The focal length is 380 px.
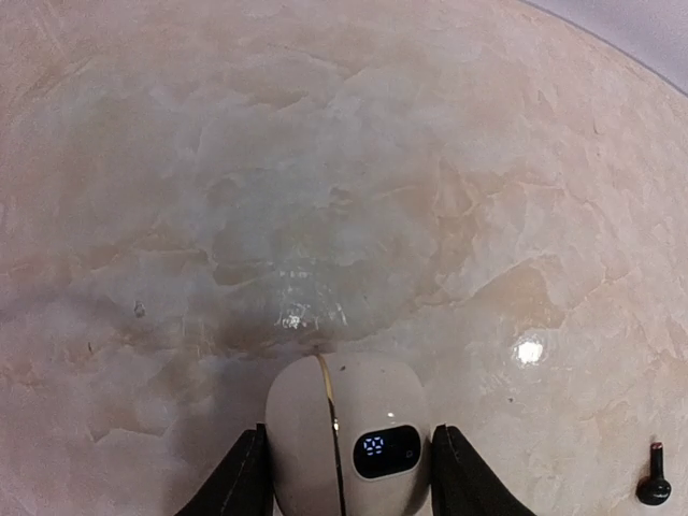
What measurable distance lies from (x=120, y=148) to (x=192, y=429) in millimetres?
104

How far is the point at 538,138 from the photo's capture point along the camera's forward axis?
15.5cm

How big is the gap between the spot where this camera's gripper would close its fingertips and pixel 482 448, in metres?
0.055

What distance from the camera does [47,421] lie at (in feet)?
0.312

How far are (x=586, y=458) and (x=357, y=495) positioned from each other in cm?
11.2

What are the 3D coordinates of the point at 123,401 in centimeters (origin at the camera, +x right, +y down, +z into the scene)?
(-7.2, 4.6, 10.3)

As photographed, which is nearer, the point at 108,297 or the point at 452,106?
the point at 108,297

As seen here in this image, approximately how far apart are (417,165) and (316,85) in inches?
2.05

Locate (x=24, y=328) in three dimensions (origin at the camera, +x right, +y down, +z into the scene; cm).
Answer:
(-11.6, 2.5, 10.1)

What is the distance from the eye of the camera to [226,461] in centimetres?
7.3

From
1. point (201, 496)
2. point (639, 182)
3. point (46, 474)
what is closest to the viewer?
point (201, 496)

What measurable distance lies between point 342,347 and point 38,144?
0.149 metres

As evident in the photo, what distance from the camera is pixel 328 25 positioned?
15.3 cm

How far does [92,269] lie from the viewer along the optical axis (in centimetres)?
11.1

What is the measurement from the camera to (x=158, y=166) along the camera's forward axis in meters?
0.124

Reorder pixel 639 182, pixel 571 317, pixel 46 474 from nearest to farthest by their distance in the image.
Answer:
1. pixel 46 474
2. pixel 571 317
3. pixel 639 182

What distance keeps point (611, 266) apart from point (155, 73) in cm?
21.8

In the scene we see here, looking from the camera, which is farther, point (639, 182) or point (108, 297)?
point (639, 182)

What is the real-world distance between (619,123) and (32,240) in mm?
295

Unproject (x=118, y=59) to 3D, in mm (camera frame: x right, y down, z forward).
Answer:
(-102, -89, 133)

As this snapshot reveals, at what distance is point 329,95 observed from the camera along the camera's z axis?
142mm

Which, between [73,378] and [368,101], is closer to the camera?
[73,378]

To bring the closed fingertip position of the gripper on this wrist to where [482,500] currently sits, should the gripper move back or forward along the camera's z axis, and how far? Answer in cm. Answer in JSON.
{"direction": "back", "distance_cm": 3.6}

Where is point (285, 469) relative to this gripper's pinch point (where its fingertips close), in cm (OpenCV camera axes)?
(-1.5, -0.2, -1.5)

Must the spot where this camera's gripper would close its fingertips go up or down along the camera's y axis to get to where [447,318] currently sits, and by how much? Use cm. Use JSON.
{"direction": "up", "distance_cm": 3.0}

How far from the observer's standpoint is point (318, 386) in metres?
0.085

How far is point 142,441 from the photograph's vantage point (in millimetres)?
101
